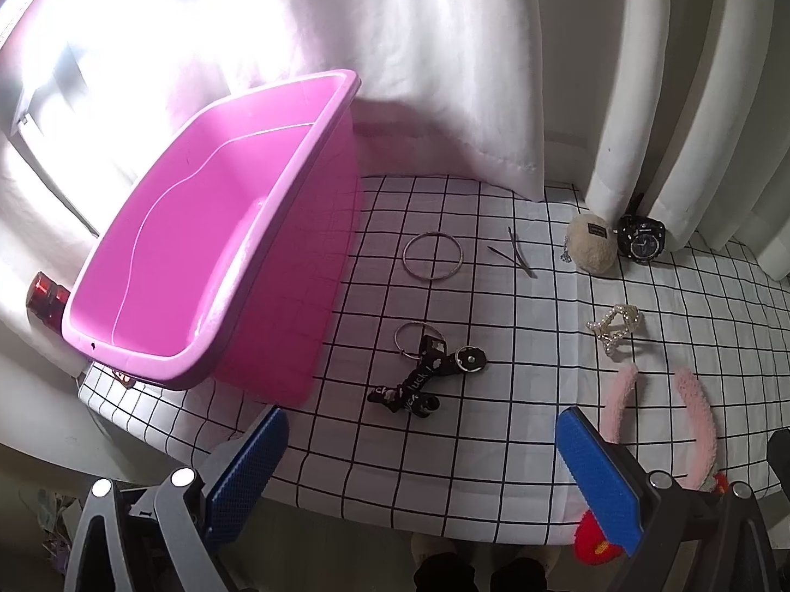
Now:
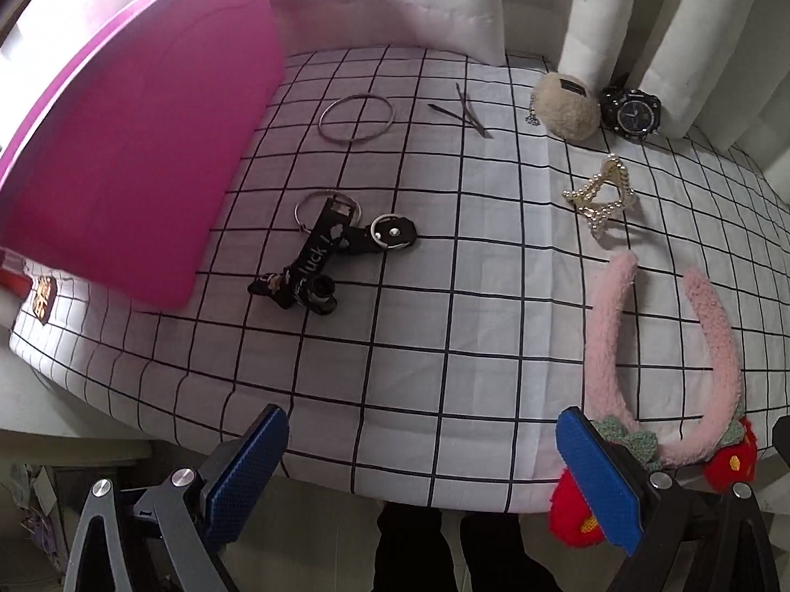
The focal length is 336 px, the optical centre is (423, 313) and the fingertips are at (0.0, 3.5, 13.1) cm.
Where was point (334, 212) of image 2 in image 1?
[434, 350]
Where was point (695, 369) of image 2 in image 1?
[681, 441]
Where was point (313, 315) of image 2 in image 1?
[415, 417]
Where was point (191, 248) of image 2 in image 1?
[307, 356]
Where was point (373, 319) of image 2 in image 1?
[458, 420]
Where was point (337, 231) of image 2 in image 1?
[437, 363]
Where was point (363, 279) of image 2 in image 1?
[450, 393]
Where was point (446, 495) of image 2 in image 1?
[505, 534]
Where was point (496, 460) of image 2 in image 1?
[539, 510]
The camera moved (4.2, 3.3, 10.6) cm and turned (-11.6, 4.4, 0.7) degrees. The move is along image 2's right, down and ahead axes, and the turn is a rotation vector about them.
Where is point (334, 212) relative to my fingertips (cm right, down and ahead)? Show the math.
Match in image 1: (434, 350)
Lens distortion: too large to triangulate
Depth ≈ 19.3 cm
Right of the camera ≈ -5.5 cm
Down from the camera ≈ -6.2 cm
From the fingertips = (right, down, depth) - fingertips = (-5.5, -6.2, 19.3) - (0.0, 3.5, 13.1) = (-5.5, -9.7, 6.2) cm
Between the fingers? no
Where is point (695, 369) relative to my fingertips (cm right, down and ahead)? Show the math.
Match in image 1: (681, 441)
Lens distortion: too large to triangulate
Depth ≈ 19.9 cm
Right of the camera ≈ 21.6 cm
Down from the camera ≈ 4.4 cm
From the fingertips = (right, down, depth) - fingertips = (21.6, 4.4, 19.9) - (0.0, 3.5, 13.1) = (21.6, 0.9, 6.8) cm
Between the fingers? no
